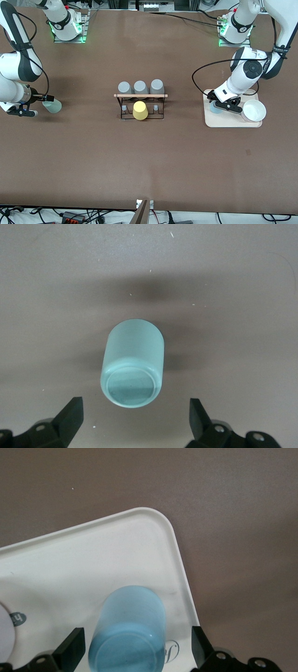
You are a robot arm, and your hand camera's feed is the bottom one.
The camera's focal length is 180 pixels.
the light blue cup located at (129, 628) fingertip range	4.2 cm
